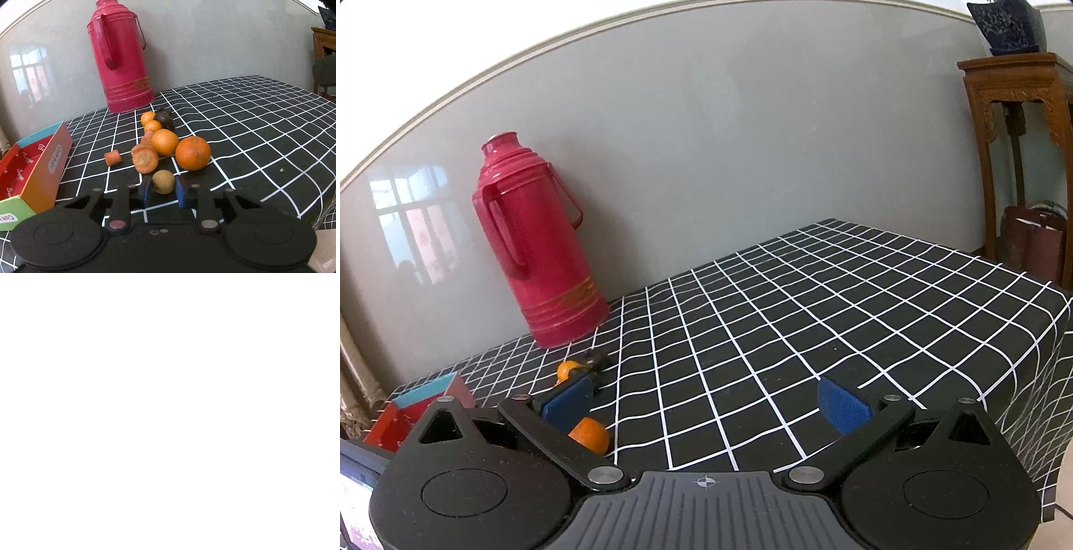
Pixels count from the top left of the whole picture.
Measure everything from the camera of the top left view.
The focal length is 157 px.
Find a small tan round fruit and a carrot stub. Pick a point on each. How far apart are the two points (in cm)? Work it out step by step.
Small tan round fruit: pixel (163, 181), depth ≈ 14.3 cm
Carrot stub: pixel (113, 157), depth ≈ 21.4 cm
Difference in the image plane ≈ 7.3 cm
Depth difference = 21.4 - 14.3 = 7.1 cm
Distance = sqrt(difference in the image plane^2 + depth difference^2) = sqrt(7.3^2 + 7.1^2) = 10.2 cm
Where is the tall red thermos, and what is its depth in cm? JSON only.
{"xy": [120, 57], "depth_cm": 34.4}
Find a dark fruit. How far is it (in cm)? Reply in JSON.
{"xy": [164, 119], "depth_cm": 26.1}
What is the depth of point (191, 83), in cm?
55.8
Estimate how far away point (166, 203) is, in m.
0.15
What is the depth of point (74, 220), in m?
0.06
